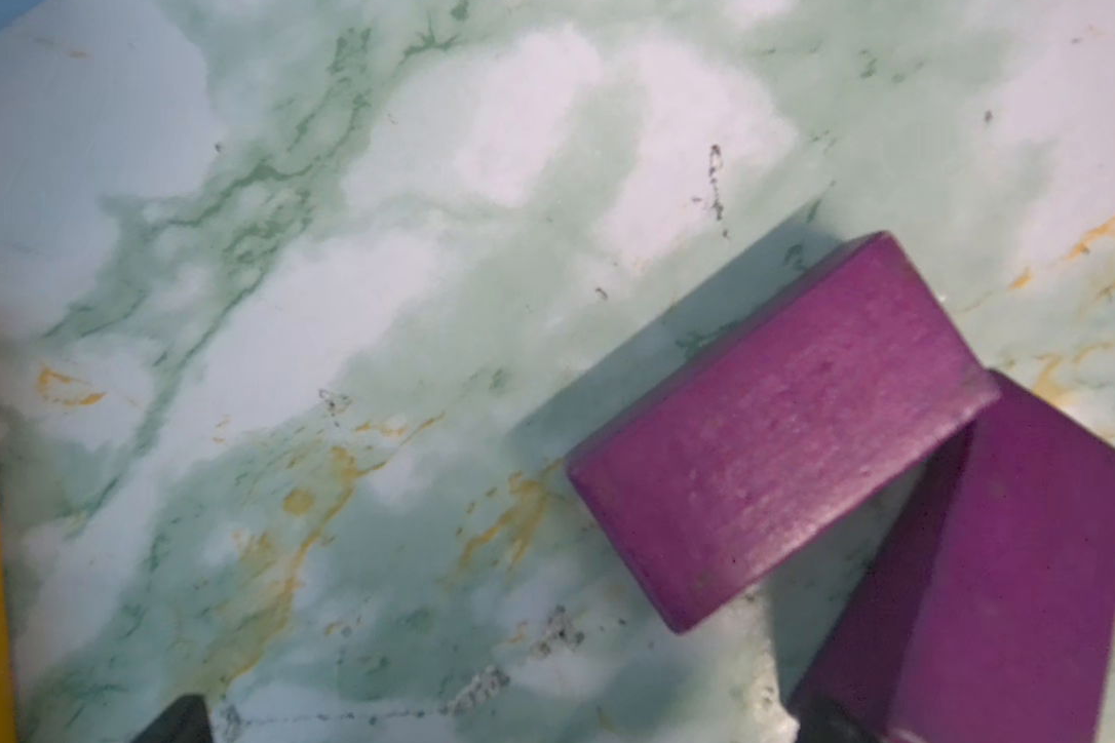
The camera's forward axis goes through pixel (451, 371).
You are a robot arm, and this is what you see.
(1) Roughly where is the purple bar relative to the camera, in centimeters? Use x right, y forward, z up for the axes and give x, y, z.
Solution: (4.4, 10.3, -1.4)
